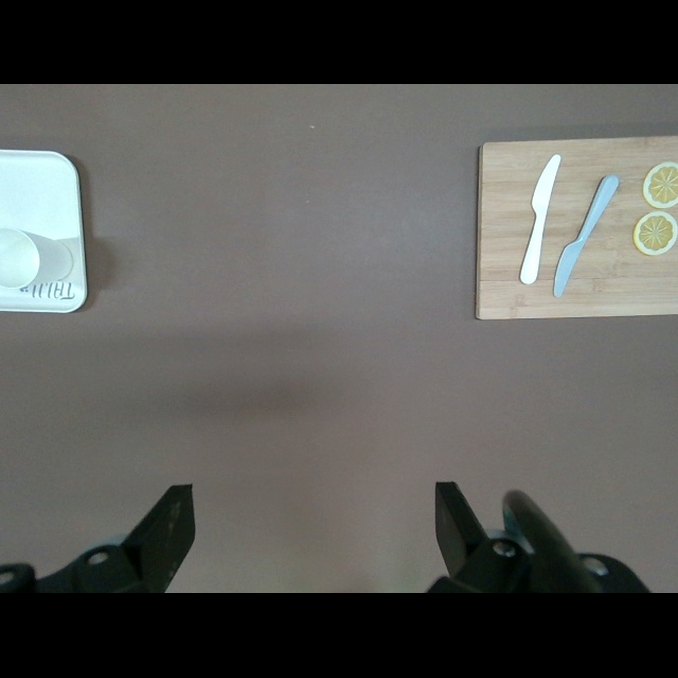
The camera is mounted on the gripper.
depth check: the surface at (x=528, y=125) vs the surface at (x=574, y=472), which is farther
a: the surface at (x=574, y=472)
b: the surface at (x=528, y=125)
a
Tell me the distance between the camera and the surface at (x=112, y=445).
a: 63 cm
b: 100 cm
a
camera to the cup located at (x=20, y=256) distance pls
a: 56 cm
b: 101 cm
a
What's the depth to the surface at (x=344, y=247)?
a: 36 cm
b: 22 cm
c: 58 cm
c
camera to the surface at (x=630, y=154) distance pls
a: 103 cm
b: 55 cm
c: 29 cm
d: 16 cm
b
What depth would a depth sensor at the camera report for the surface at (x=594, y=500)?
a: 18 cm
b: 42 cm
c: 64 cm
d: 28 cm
c
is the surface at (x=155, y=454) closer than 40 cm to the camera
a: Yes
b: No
b
